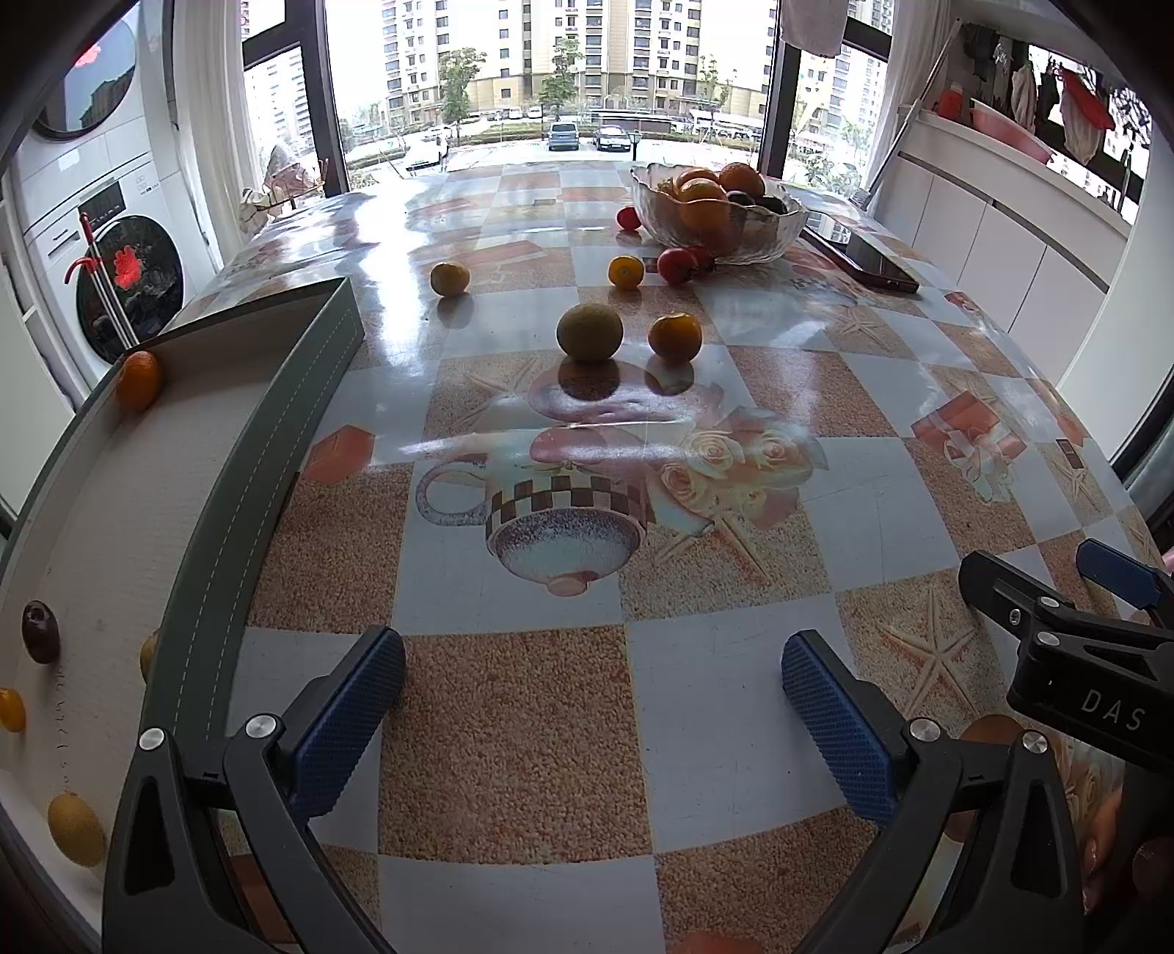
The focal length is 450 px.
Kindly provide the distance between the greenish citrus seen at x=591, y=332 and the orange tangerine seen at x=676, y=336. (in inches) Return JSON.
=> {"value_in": 1.4}
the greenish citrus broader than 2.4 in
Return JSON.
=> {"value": false}
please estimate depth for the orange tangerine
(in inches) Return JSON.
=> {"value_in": 6.9}
